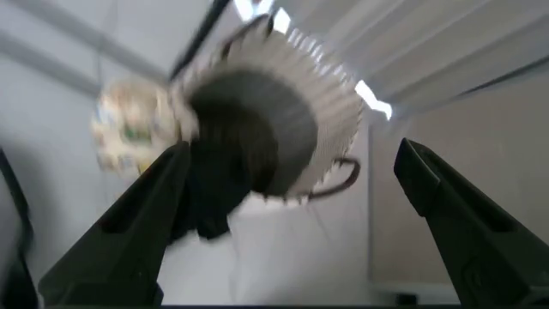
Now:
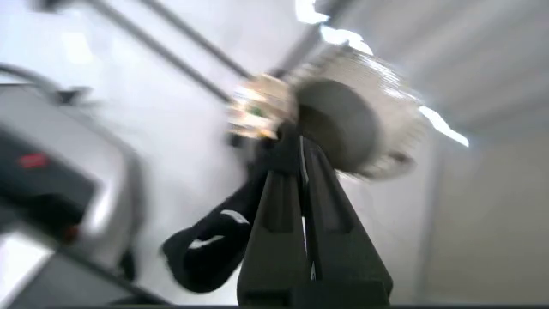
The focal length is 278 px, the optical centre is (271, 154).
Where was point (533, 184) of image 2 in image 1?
[461, 154]
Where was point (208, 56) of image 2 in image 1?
[80, 49]
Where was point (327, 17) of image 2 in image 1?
out of view
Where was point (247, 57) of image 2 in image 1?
[139, 47]
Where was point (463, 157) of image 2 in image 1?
[394, 133]
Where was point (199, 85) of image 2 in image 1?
[71, 92]
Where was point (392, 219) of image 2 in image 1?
[337, 212]
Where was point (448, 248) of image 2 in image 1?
[394, 231]
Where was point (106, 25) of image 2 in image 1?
out of view
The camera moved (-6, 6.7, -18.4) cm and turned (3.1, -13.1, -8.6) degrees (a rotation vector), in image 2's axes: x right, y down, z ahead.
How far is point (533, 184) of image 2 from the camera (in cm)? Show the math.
Match in image 1: (461, 154)
Lens distortion: too large to triangulate
Depth ≈ 108.9 cm
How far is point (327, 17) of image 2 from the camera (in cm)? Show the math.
Match in image 1: out of view, so can't triangulate
Depth ≈ 141.2 cm
